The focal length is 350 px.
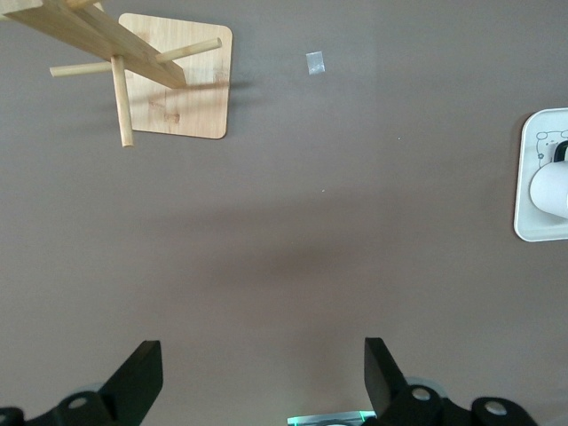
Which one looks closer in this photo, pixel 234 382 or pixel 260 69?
pixel 260 69

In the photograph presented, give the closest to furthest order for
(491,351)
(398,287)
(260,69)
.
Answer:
(260,69) → (398,287) → (491,351)

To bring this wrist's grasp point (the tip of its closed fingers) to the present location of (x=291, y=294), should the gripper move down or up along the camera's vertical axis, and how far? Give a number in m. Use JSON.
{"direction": "down", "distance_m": 0.072}

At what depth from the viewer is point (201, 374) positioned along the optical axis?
0.628 m

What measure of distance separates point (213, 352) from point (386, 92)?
1.740 feet

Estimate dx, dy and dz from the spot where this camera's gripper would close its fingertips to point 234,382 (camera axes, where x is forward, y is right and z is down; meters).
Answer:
(0.471, -0.087, 0.246)

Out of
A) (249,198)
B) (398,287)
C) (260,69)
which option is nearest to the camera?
(260,69)

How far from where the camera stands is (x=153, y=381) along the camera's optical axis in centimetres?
14.1

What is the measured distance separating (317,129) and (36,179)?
0.448 metres

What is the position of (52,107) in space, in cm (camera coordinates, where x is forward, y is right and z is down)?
(51.3, -35.3, -16.4)

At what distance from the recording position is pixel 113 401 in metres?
0.112

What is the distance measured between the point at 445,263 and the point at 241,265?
35.4 centimetres

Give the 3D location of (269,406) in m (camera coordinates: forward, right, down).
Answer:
(0.650, -0.033, 0.360)

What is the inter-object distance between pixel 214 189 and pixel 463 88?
42.2cm

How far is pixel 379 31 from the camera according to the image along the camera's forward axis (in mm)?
507

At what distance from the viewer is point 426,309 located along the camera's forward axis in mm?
616

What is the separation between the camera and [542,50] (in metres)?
0.523

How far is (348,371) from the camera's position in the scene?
639mm

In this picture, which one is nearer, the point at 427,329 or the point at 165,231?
the point at 165,231

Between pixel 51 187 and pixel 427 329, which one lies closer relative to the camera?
pixel 51 187

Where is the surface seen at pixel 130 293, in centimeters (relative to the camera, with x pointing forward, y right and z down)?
(58.6, -26.7, 13.1)

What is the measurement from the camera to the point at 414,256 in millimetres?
592

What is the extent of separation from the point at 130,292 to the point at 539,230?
0.710m

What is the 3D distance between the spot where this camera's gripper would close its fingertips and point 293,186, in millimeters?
407

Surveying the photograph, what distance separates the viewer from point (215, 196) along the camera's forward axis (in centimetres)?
55.4

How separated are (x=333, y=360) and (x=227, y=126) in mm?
454

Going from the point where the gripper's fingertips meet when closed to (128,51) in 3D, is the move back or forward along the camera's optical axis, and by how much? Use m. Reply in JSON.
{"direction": "forward", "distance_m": 0.137}
